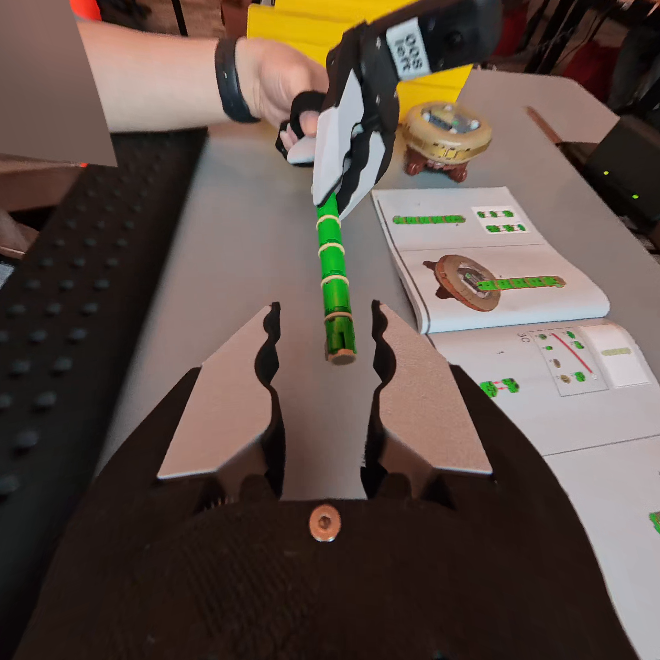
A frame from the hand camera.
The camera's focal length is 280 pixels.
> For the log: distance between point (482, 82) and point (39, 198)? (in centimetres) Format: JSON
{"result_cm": 76.5}
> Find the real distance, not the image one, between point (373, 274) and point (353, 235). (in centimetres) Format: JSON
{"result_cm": 5.4}
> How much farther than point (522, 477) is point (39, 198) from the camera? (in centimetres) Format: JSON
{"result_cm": 33.2}
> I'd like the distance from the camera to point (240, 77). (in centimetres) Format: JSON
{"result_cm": 25.9}
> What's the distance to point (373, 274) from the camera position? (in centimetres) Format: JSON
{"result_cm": 25.7}
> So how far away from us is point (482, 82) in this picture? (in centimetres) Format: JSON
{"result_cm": 52.4}
